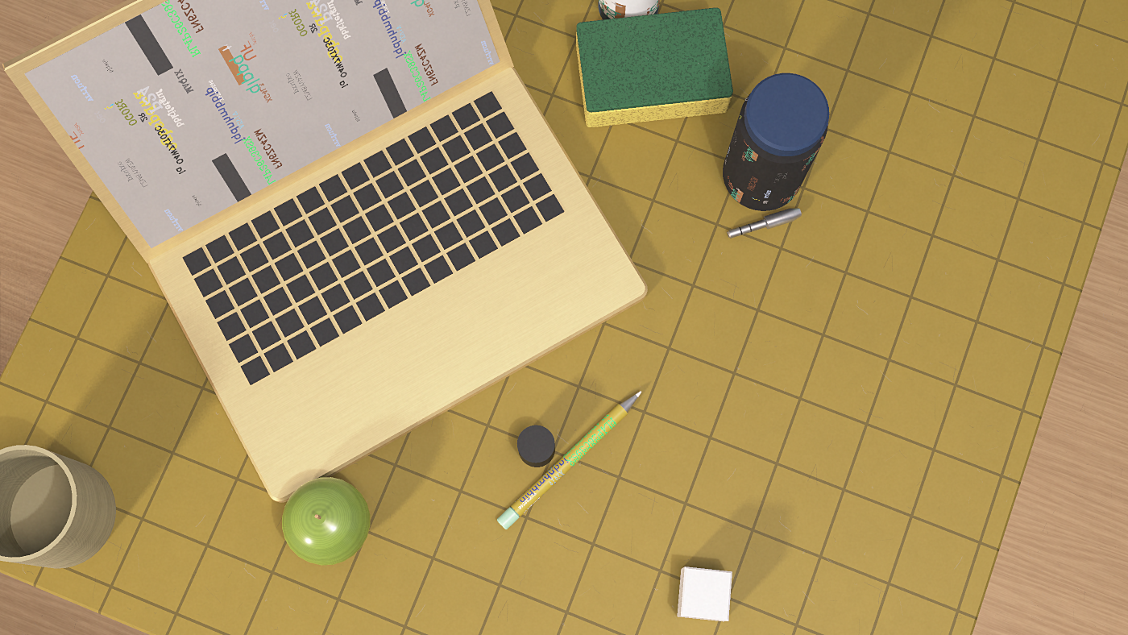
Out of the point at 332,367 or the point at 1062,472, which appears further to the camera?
the point at 1062,472

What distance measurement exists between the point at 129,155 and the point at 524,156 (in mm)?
284

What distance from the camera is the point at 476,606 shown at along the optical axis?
3.202ft

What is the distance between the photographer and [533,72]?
1.069 metres

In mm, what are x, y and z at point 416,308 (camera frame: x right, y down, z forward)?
(-109, -7, 1014)

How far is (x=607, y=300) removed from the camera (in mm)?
1014

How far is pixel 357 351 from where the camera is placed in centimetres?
100.6

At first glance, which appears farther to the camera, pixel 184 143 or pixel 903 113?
pixel 903 113

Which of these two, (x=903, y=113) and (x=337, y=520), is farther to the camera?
(x=903, y=113)

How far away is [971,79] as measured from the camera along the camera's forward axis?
1.066 meters

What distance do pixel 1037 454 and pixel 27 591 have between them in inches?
47.46

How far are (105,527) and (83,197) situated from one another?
2.813 ft

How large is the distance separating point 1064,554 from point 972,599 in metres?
0.717

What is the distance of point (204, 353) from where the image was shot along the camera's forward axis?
100.6 cm

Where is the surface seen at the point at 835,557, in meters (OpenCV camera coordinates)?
(0.194, 0.171, 0.983)

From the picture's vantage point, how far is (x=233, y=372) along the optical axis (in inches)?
39.49

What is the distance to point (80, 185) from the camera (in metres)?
1.732
